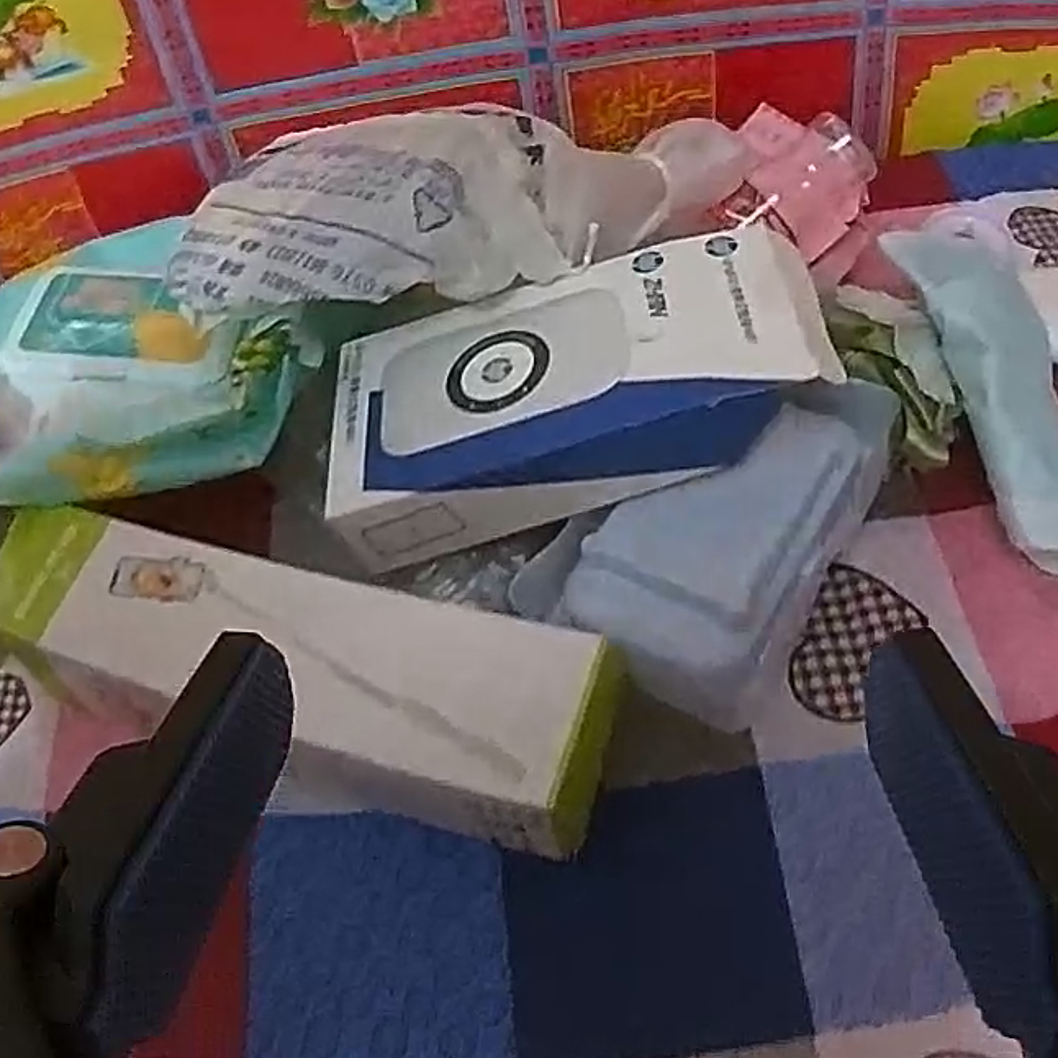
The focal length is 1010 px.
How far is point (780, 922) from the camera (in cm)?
23.0
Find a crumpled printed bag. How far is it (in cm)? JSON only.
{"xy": [369, 226], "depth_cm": 29.3}
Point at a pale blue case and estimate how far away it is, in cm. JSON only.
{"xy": [711, 577], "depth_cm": 27.4}
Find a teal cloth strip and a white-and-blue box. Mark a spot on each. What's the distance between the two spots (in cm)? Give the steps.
Teal cloth strip: pixel (1006, 395), depth ≈ 28.3 cm
White-and-blue box: pixel (565, 395), depth ≈ 28.3 cm
Gap across the image ≈ 13.1 cm
Depth gap = 28.3 - 28.3 = 0.0 cm
Straight-line distance = sqrt(gap across the image^2 + depth gap^2) = sqrt(13.1^2 + 0.0^2) = 13.1 cm
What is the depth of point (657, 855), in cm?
24.8
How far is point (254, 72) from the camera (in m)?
0.394
